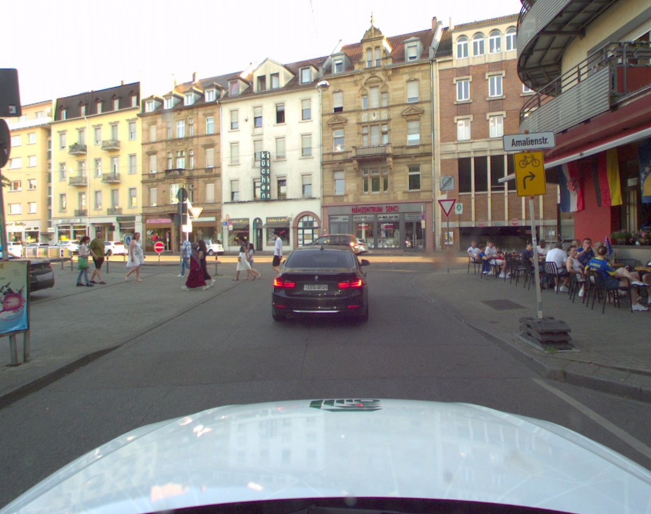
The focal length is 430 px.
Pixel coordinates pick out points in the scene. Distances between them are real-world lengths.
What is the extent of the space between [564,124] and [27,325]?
36.2 ft

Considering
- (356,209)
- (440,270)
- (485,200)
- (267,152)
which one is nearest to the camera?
(440,270)

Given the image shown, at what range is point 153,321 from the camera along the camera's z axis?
8.62 meters

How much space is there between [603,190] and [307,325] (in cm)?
837

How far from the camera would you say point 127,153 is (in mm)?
51435

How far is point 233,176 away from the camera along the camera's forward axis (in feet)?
149

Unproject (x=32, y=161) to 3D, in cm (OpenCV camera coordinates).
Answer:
(-3979, -1295, 5942)

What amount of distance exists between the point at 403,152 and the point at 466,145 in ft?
17.5

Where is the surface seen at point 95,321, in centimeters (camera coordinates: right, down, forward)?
(-450, 122, 867)

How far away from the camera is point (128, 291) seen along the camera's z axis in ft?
43.6

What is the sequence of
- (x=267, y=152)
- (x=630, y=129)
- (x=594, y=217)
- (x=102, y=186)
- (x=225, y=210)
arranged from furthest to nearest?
1. (x=102, y=186)
2. (x=225, y=210)
3. (x=267, y=152)
4. (x=594, y=217)
5. (x=630, y=129)

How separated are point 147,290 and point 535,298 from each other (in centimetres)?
1092

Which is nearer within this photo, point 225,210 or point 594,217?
point 594,217

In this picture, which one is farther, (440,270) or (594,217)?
(440,270)

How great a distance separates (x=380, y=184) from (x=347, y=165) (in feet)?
20.0

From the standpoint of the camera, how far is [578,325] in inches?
271

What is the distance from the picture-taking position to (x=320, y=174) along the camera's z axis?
135 feet

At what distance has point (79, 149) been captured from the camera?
53.7 meters

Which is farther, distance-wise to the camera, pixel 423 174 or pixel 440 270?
pixel 423 174

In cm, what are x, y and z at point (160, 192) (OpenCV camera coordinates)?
(-1882, -735, 4956)

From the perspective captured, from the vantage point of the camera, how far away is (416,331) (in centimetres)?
710

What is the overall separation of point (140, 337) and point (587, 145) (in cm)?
1099

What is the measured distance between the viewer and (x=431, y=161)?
36.9 m
